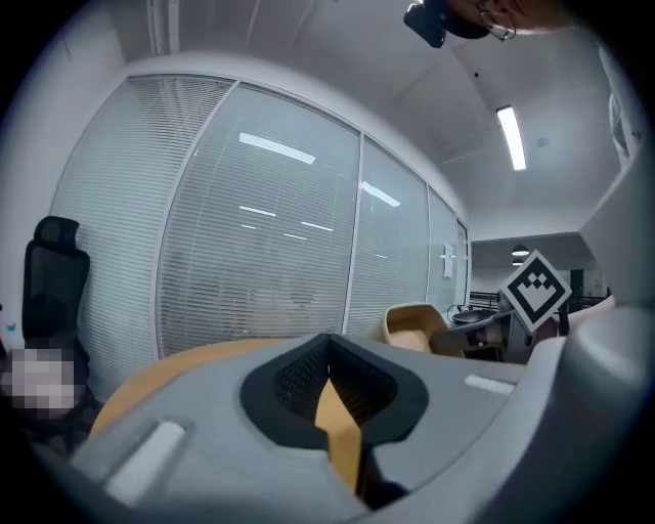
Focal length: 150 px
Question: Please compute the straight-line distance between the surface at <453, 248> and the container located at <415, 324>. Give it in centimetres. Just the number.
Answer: 263.3

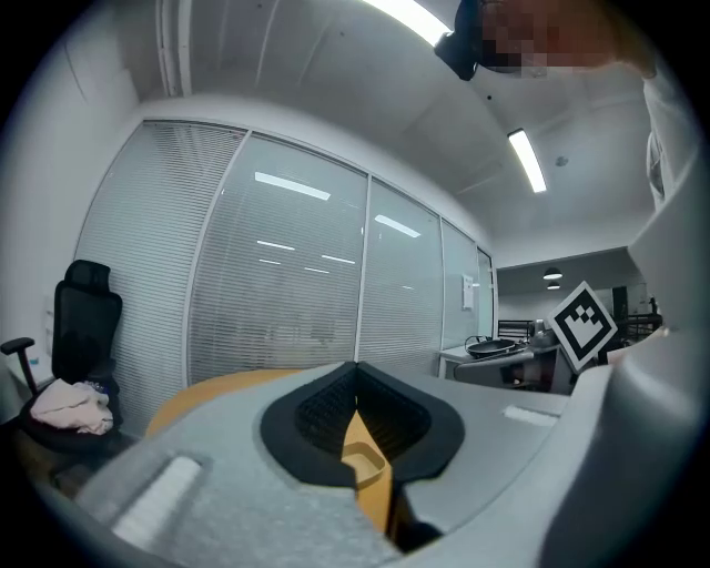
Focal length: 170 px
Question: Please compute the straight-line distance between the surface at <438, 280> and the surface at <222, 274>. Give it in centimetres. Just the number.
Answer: 194.7

